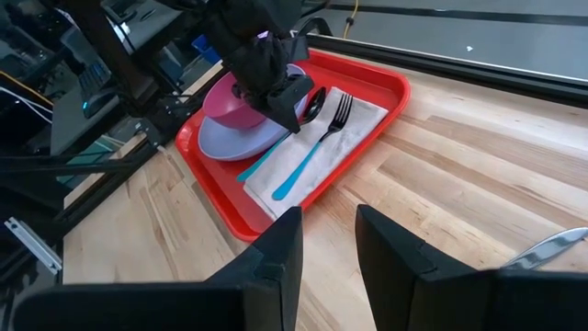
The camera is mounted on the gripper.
left or right from the gripper to the white napkin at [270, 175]:
Left.
the knife left/right of gripper:
Right.
lateral move to align with the teal-handled fork at [344, 108]:
Right 5.9 centimeters.
TCP to the knife along tool axis:
13.2 centimeters.
fingertip-to-spoon at [317, 100] distance:
43.8 centimeters.
the white napkin z-depth:
47.3 centimeters.
